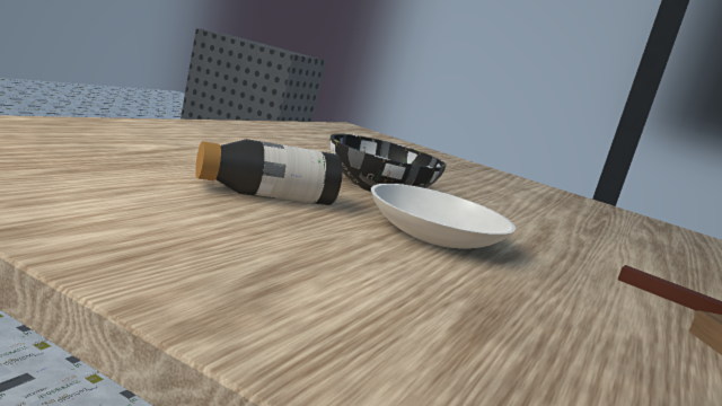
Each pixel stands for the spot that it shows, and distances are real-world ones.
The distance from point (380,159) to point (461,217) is 94 millimetres.
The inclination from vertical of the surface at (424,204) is 48 deg.
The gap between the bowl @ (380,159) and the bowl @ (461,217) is 20 millimetres.
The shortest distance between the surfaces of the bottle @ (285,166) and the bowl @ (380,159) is 52 millimetres.
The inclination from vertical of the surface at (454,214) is 51 deg.
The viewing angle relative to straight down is 76 deg.
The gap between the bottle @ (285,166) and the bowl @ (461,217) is 25 millimetres.
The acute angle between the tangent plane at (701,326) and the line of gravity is 0 deg.
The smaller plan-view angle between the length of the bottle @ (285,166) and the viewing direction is 64 deg.
